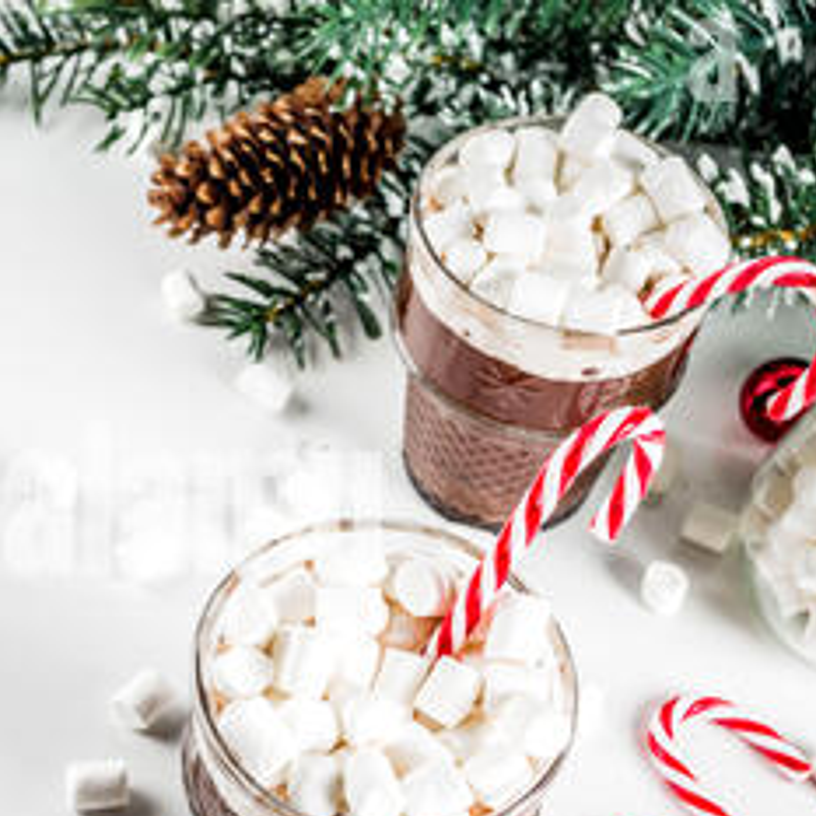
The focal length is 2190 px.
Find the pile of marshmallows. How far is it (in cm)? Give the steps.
Location: (383, 695)
Opposite edges: (218, 649), (569, 740)
Size in the image = √((569 - 218)² + (740 - 649)²) = 363 px
Real size ≈ 8.0 cm
Depth = focal length × real size / size in the image = 2190 × 8.0 / 363 = 48.3 cm
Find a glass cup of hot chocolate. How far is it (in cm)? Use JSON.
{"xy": [365, 744], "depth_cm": 48.2}
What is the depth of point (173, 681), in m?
0.584
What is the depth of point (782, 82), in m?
0.628
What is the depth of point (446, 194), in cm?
56.1
